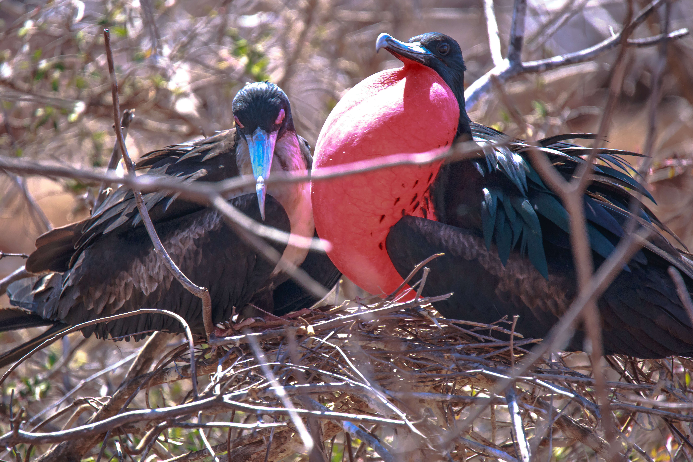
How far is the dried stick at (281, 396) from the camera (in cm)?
700.1
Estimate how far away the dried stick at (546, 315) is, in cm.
696.1
